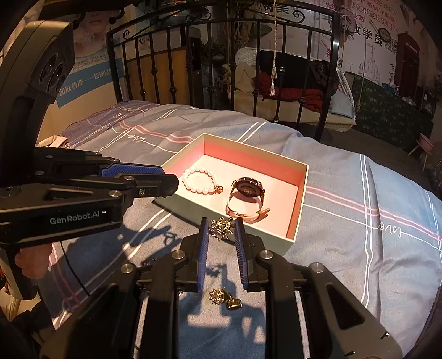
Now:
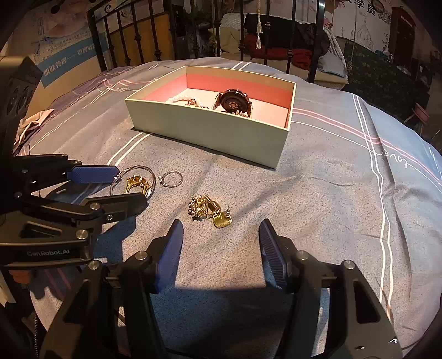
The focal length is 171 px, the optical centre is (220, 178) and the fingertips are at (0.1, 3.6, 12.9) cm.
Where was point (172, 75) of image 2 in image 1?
[190, 146]
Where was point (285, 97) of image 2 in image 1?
[297, 176]
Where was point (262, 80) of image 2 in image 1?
[275, 159]
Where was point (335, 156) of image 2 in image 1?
[332, 244]
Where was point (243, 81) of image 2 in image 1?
[257, 157]
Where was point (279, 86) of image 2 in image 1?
[292, 166]
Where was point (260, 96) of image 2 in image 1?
[272, 173]
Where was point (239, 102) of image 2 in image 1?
[253, 189]
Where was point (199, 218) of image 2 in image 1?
[217, 303]
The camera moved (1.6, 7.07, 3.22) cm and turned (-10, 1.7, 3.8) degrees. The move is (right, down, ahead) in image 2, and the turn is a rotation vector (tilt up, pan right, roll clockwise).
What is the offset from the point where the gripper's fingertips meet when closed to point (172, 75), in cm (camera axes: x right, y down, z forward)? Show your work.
In image 1: (190, 146)
Lens distortion: too large to triangulate
Depth ≈ 23.9 cm
Right of the camera ≈ -8.0 cm
Down from the camera ≈ -17.2 cm
Offset = (right, down, depth) - fingertips = (-8.0, -17.2, 23.9) - (0.1, 3.6, 12.9) = (-8.1, -20.8, 11.0) cm
Would closing now pinch that exact spot? no
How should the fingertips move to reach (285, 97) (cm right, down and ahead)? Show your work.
In image 1: (297, 176)
Lens distortion: too large to triangulate
Depth ≈ 23.3 cm
Right of the camera ≈ 10.4 cm
Down from the camera ≈ -12.9 cm
Offset = (right, down, depth) - fingertips = (10.4, -12.9, 23.3) - (0.1, 3.6, 12.9) = (10.3, -16.5, 10.4) cm
Would closing now pinch that exact spot? no
